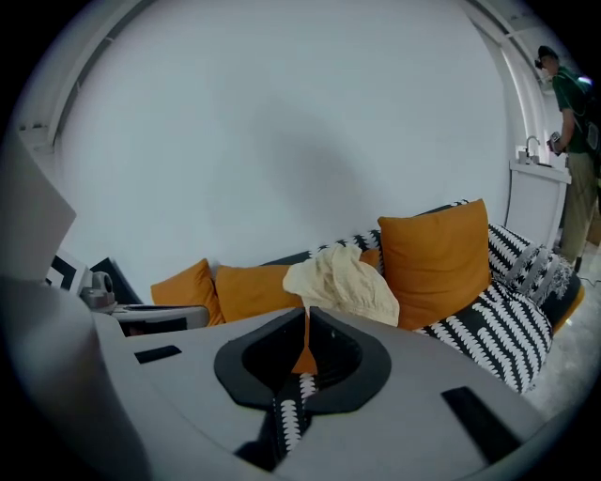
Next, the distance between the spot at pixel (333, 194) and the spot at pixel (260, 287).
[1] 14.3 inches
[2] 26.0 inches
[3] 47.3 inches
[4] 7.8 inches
1
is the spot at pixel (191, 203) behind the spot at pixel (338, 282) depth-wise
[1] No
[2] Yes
2
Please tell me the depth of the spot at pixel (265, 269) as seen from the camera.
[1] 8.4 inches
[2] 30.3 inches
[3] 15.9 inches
3
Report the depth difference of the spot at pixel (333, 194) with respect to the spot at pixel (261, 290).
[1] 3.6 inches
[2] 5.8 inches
1
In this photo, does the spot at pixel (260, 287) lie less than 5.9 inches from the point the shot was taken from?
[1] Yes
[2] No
2
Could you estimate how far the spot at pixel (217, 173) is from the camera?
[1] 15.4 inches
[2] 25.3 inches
1
